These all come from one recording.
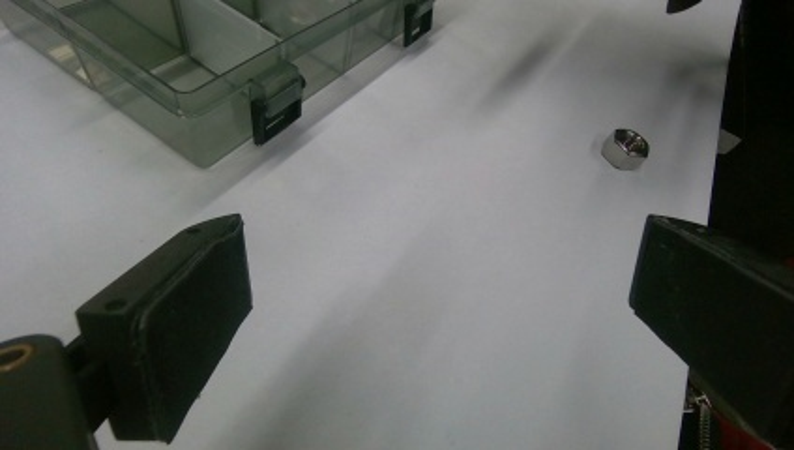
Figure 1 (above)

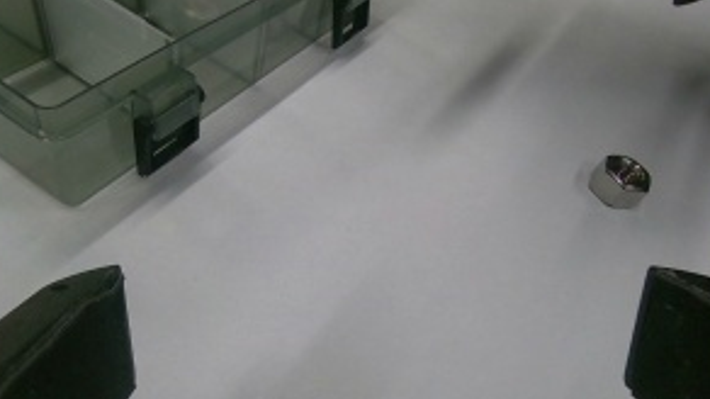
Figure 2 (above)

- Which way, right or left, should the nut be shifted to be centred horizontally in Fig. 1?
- left
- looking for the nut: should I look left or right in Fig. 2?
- right
